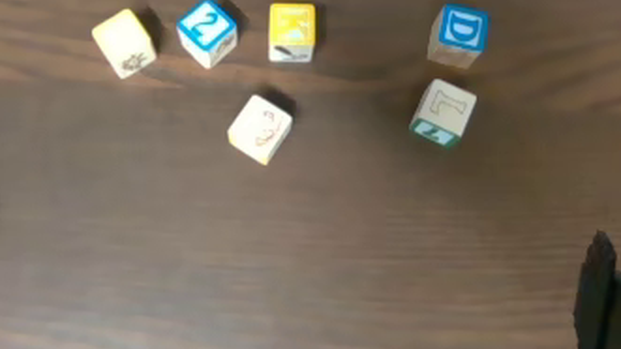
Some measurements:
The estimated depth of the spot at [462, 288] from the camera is 0.41 metres.
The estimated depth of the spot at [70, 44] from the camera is 0.42 metres.
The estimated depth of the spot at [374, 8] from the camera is 0.44 metres.
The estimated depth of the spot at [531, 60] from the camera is 0.44 metres.
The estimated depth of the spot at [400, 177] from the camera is 0.42 metres.
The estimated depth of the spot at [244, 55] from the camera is 0.43 metres.
